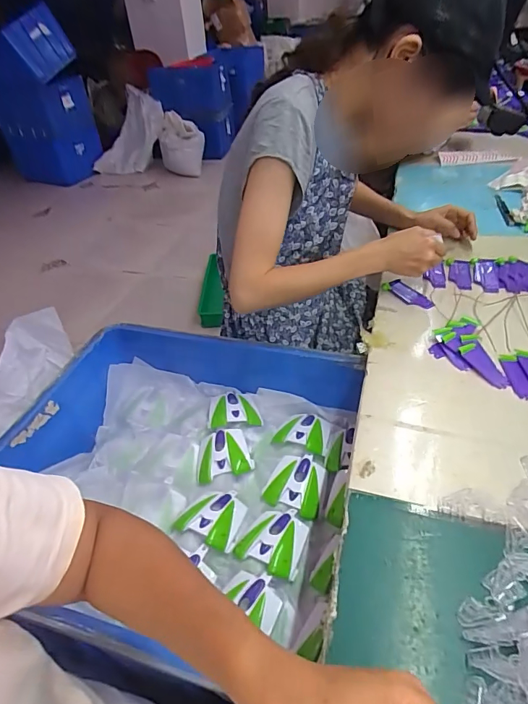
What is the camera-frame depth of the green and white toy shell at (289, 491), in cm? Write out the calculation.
Opposite edges: (309, 455), (288, 508)
Real span across the view: about 9.1 cm
Apparent span = sqrt((309 - 288)^2 + (508 - 455)^2) = 57 px
Focal length: about 420 px
Distance = focal length * real span / apparent span = 420 * 9.1 / 57 = 67.1 cm
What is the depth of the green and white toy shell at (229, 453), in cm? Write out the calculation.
Opposite edges: (197, 461), (253, 461)
Real span across the view: about 9.6 cm
Apparent span = 253 - 197 = 56 px
Distance = focal length * real span / apparent span = 420 * 9.6 / 56 = 72.0 cm
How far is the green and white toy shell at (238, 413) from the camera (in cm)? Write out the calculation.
Opposite edges: (208, 416), (260, 416)
Real span across the view: about 9.7 cm
Apparent span = 260 - 208 = 52 px
Distance = focal length * real span / apparent span = 420 * 9.7 / 52 = 78.3 cm
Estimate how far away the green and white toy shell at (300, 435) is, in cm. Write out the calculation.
Opposite edges: (273, 435), (325, 450)
Real span across the view: about 9.6 cm
Apparent span = sqrt((325 - 273)^2 + (450 - 435)^2) = 54 px
Distance = focal length * real span / apparent span = 420 * 9.6 / 54 = 74.7 cm
